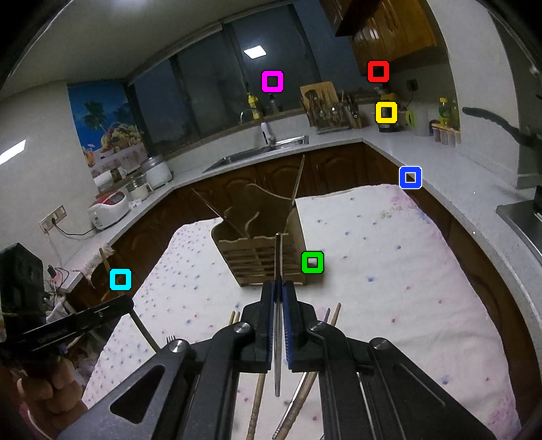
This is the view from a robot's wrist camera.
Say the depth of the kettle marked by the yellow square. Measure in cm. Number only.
104.8
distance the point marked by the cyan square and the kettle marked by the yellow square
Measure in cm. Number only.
192.6
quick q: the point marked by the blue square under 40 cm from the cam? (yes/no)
no
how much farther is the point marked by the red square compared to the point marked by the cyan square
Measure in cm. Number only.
21.5
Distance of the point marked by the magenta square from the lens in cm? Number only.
159.7
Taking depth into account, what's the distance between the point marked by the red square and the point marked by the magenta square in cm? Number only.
97.3
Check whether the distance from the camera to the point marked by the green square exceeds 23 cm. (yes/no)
yes
